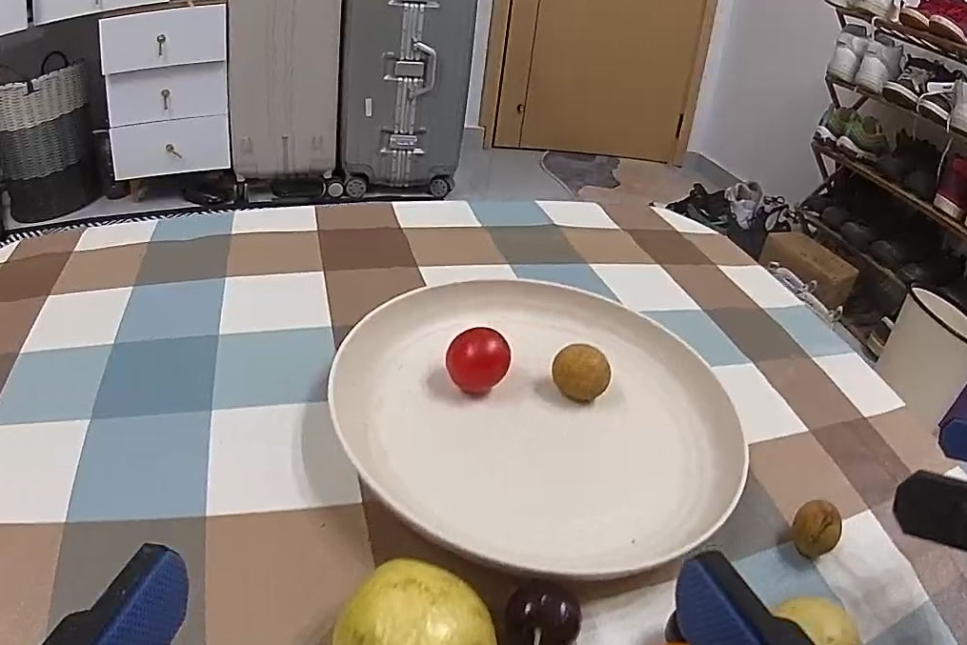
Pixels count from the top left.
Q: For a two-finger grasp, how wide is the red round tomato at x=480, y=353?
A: 33 mm
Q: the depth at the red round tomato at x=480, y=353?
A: 279 mm
